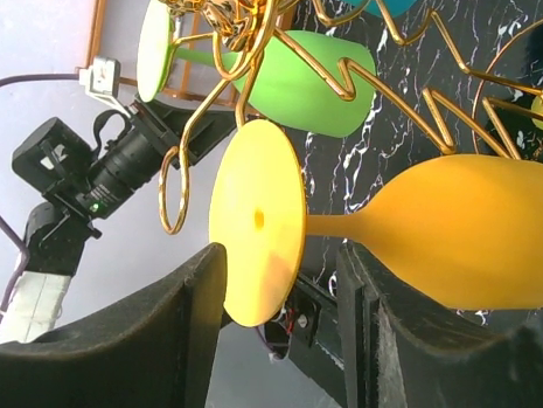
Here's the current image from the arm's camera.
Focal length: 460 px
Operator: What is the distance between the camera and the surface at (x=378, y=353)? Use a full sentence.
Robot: The surface at (x=378, y=353) sits 3.6 inches from the camera.
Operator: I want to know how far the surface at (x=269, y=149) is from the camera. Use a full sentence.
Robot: The estimated depth of the surface at (x=269, y=149) from the camera is 6.3 inches.
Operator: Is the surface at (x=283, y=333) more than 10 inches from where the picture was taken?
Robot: yep
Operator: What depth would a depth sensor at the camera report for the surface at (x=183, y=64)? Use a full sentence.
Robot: Relative to the camera, the surface at (x=183, y=64) sits at a depth of 32.8 inches.
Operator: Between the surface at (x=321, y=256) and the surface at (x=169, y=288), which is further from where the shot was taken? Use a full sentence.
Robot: In terms of distance to the camera, between the surface at (x=169, y=288) and the surface at (x=321, y=256) the larger belongs to the surface at (x=321, y=256).
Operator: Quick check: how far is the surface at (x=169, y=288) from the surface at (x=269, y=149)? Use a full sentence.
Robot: The distance from the surface at (x=169, y=288) to the surface at (x=269, y=149) is 2.7 inches.
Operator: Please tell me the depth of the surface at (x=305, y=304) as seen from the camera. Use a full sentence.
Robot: The surface at (x=305, y=304) sits 26.9 inches from the camera.
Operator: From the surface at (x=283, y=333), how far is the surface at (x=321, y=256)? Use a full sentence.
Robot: The distance separating the surface at (x=283, y=333) and the surface at (x=321, y=256) is roughly 6.5 inches.
